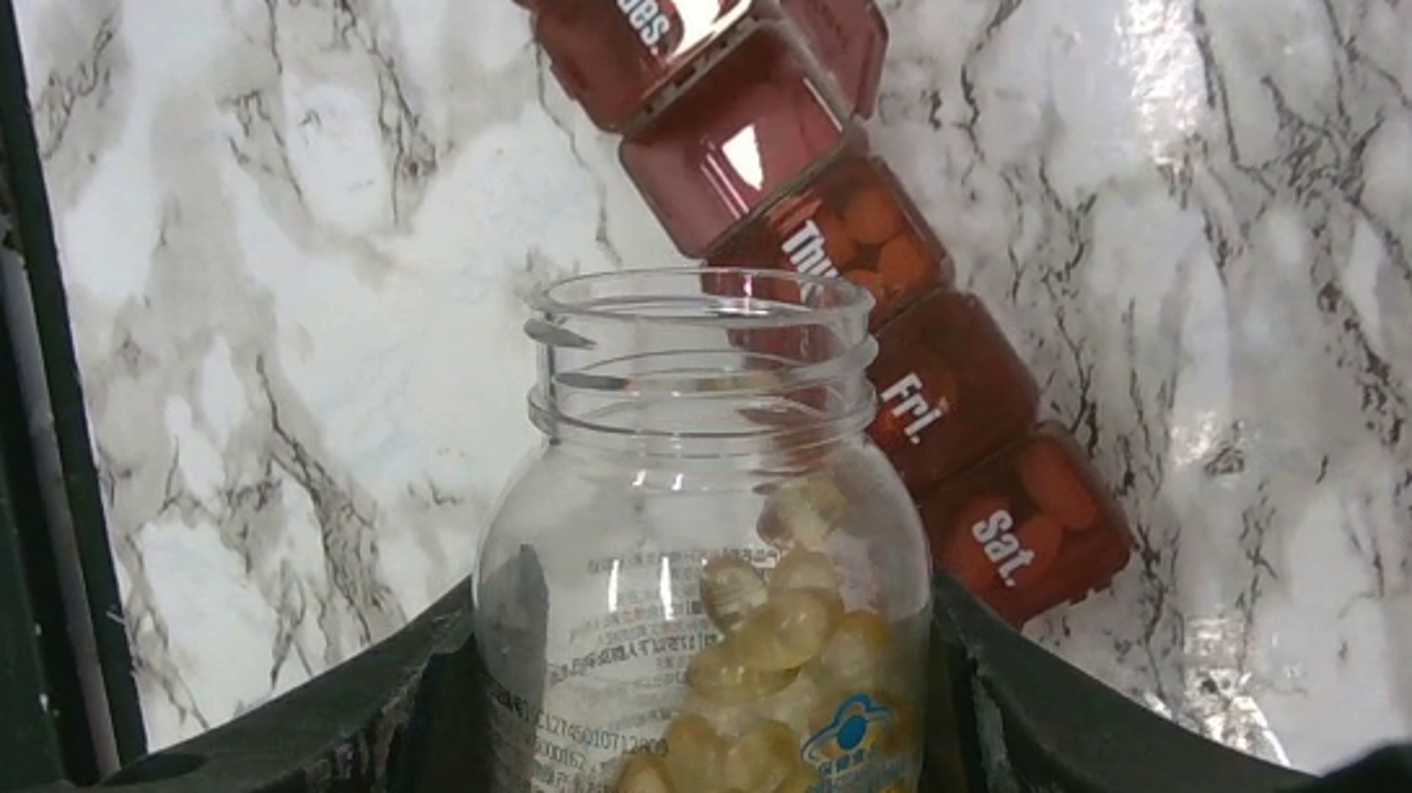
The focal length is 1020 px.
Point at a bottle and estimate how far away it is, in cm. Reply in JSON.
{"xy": [706, 579], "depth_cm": 9.7}
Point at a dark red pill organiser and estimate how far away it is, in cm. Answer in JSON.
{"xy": [734, 89], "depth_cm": 17.9}
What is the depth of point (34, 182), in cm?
26.4
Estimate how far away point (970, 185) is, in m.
0.190
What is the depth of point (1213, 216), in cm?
17.8
